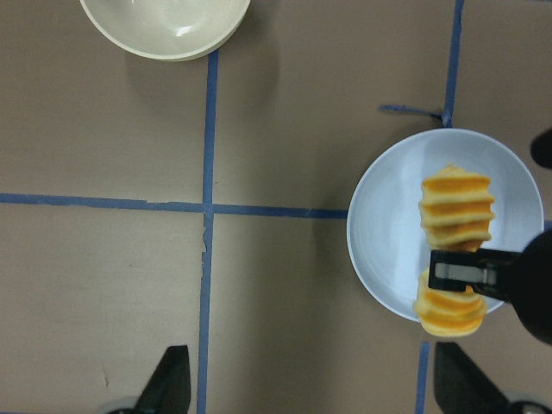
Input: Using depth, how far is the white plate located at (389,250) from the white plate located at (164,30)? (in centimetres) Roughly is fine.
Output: About 32 centimeters.
